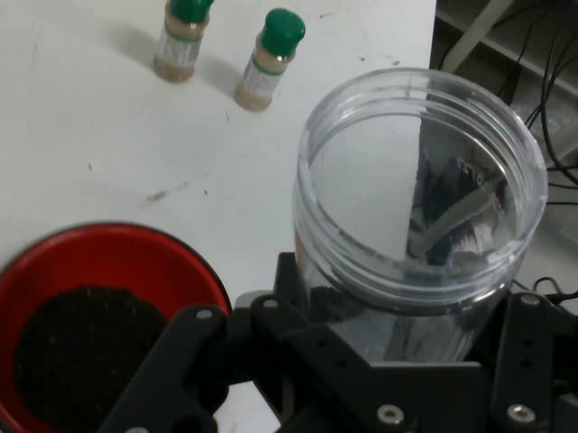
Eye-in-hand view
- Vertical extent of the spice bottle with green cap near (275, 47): 101 mm
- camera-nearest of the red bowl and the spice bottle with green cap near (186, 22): the red bowl
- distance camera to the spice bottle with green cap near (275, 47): 471 mm
